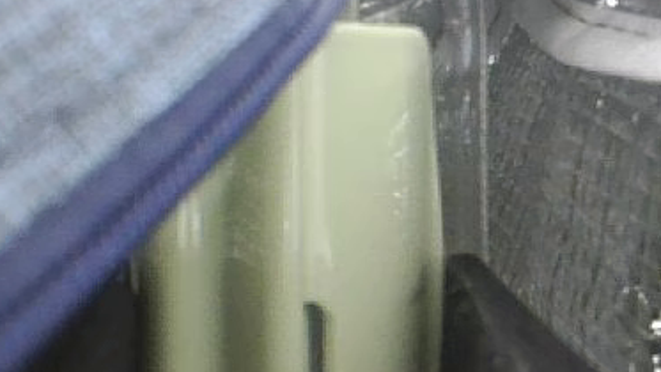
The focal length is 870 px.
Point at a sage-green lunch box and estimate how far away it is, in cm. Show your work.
Position in the image: (289, 325)
Opposite edges: (146, 303), (440, 311)
Size in pixels = √((440 − 146)² + (311 − 303)²) = 294 px
Real size ≈ 3.5 cm
Depth = focal length × real size / size in pixels = 870 × 3.5 / 294 = 10.4 cm
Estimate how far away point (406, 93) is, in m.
0.101
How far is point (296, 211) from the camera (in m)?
0.094
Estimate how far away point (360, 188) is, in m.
0.098
